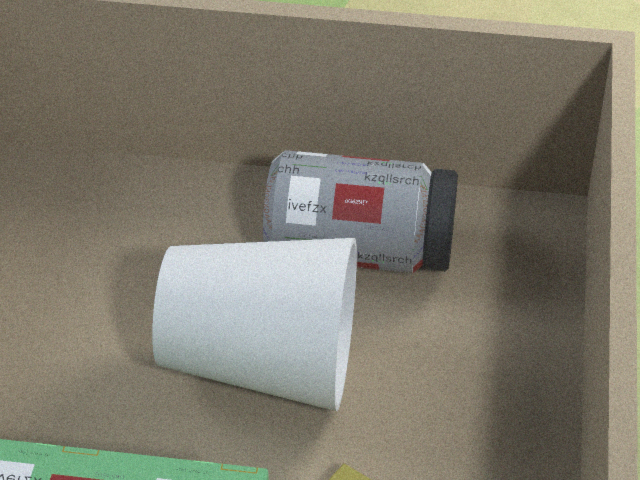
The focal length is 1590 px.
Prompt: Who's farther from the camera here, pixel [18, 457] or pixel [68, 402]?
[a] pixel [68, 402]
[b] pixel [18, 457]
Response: [a] pixel [68, 402]

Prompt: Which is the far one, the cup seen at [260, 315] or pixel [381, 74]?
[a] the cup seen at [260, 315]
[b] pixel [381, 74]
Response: [b] pixel [381, 74]

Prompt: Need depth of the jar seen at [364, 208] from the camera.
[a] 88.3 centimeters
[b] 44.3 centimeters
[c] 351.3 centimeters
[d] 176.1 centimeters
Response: [a] 88.3 centimeters

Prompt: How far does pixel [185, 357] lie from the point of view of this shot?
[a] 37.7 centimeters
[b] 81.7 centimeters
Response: [b] 81.7 centimeters

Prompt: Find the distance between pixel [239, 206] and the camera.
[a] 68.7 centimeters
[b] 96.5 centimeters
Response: [b] 96.5 centimeters

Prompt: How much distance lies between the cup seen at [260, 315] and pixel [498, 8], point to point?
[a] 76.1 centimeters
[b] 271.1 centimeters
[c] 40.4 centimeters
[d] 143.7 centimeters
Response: [c] 40.4 centimeters

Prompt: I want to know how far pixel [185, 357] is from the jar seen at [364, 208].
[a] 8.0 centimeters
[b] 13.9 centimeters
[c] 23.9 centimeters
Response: [b] 13.9 centimeters

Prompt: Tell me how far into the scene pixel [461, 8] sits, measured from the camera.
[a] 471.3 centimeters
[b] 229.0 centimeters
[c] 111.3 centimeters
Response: [c] 111.3 centimeters

